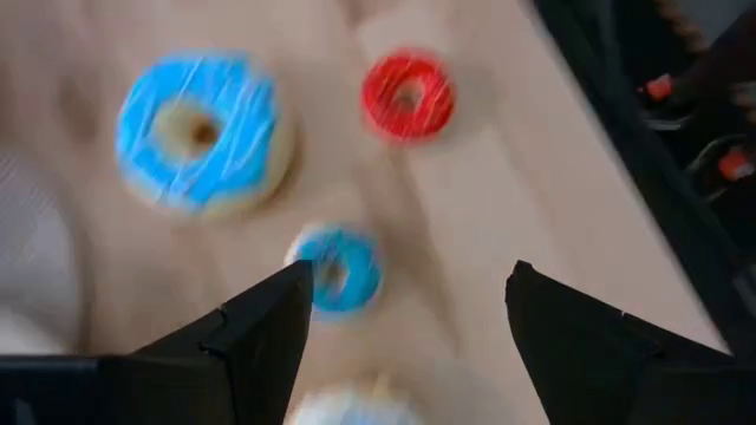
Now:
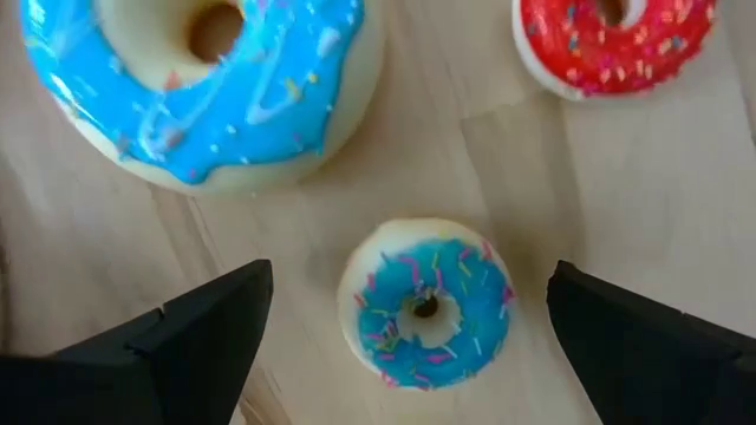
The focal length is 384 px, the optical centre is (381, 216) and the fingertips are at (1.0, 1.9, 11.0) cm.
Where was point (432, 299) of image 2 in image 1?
[334, 265]
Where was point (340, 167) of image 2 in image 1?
[277, 204]
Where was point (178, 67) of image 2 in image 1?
[190, 153]
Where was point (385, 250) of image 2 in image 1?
[300, 240]
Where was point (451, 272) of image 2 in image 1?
[341, 247]
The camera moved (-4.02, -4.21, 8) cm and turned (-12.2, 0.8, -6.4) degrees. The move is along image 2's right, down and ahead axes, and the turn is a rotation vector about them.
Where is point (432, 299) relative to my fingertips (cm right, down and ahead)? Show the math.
Same point in image 1: (334, 265)
Lens distortion: small
Corrected for the turn = (334, 265) rotated by (12.2, -0.8, 6.4) degrees = (328, 177)
Disparity in y = 177 - 299 = -122 px
Pixels from centre = 177 - 216 = -39 px
Depth = (focal length * move down - pixels from centre * move ahead) / disparity = (384 * (-4.21) - (-39) * 8) / (-122) = (-1616.64 - (-312)) / (-122) = -1304.64 / (-122) = 10.7 cm
Right of the camera = (x - centre x) * depth / focal length = (432 - 381) * 10.7 / 384 = 1.4 cm
Down from the camera = (y - centre y) * depth / focal length = (299 - 216) * 10.7 / 384 = 2.3 cm
Offset = (right, down, depth) - fingertips = (1.4, 2.3, 10.7) - (1.0, 1.9, 11.0) = (0.4, 0.4, -0.3) cm
Would closing now pinch that exact spot? yes
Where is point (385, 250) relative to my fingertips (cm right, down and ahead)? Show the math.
Same point in image 1: (300, 240)
Lens distortion: small
Corrected for the turn = (300, 240) rotated by (12.2, -0.8, 6.4) degrees = (296, 148)
Disparity in y = 148 - 250 = -102 px
Pixels from centre = 148 - 216 = -68 px
Depth = (focal length * move down - pixels from centre * move ahead) / disparity = (384 * (-4.21) - (-68) * 8) / (-102) = (-1616.64 - (-544)) / (-102) = -1072.64 / (-102) = 10.5 cm
Right of the camera = (x - centre x) * depth / focal length = (385 - 381) * 10.5 / 384 = 0.1 cm
Down from the camera = (y - centre y) * depth / focal length = (250 - 216) * 10.5 / 384 = 0.9 cm
Offset = (right, down, depth) - fingertips = (0.1, 0.9, 10.5) - (1.0, 1.9, 11.0) = (-0.9, -1.0, -0.5) cm
Would closing now pinch that exact spot? maybe
